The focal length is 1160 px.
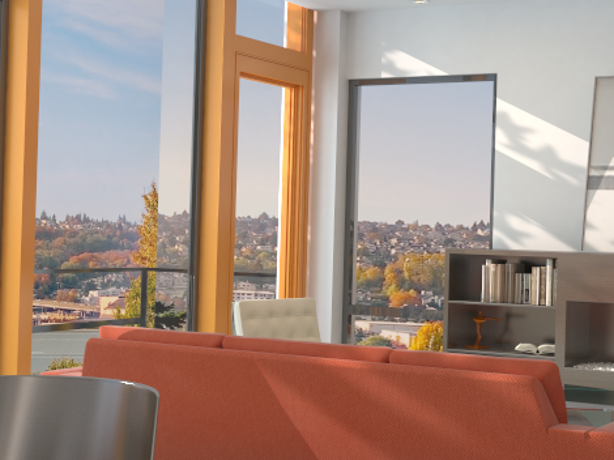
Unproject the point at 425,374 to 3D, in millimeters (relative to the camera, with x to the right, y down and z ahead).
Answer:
(421, 513, 4103)

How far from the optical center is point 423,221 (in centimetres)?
961

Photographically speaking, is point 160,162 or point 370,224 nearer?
point 160,162

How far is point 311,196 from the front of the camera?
32.9ft

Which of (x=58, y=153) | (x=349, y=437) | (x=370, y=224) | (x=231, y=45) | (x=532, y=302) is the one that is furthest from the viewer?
(x=370, y=224)

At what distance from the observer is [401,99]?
32.0 ft

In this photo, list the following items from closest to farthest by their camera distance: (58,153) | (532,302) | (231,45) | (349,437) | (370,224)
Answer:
(349,437)
(58,153)
(532,302)
(231,45)
(370,224)

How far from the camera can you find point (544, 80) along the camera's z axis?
29.4 feet

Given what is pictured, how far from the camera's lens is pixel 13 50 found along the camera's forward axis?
23.9 feet

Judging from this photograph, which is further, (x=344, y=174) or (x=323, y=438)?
(x=344, y=174)

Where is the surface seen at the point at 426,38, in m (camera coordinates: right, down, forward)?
(0.99, -1.59, 9.55)

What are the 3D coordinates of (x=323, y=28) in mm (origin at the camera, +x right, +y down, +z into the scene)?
(144, -1730, 9935)

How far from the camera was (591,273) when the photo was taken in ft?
26.4

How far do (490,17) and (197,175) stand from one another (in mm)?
2662

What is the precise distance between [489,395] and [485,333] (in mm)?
5143

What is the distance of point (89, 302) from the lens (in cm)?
802

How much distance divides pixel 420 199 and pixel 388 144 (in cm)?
56

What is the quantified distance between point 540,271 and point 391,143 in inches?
81.0

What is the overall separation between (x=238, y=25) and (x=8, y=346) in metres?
3.28

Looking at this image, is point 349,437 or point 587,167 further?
point 587,167

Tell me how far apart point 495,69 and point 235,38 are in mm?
2077

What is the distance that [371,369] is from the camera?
13.8 ft

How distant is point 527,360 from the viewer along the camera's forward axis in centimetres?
401
